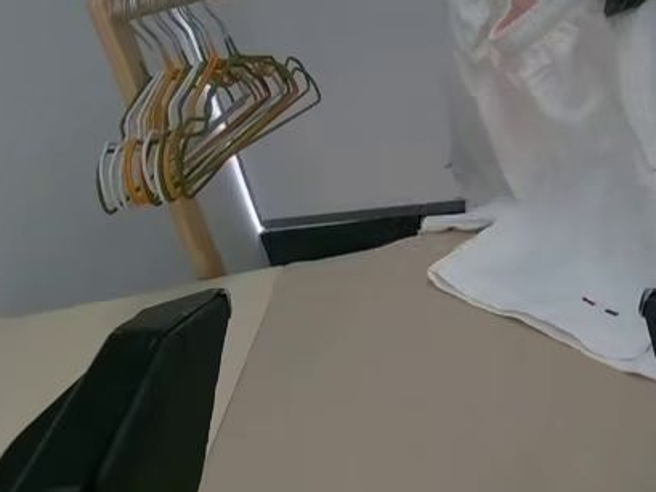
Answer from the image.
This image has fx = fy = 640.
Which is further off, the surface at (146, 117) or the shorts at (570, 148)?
the surface at (146, 117)
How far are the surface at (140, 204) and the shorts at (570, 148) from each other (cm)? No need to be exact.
41 centimetres
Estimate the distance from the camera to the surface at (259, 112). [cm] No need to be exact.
75 centimetres
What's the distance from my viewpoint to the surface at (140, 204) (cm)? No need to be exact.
64 centimetres
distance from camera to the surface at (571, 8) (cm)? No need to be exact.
50 centimetres
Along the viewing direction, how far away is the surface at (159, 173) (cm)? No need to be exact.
62 centimetres
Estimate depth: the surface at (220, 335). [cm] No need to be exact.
10 centimetres
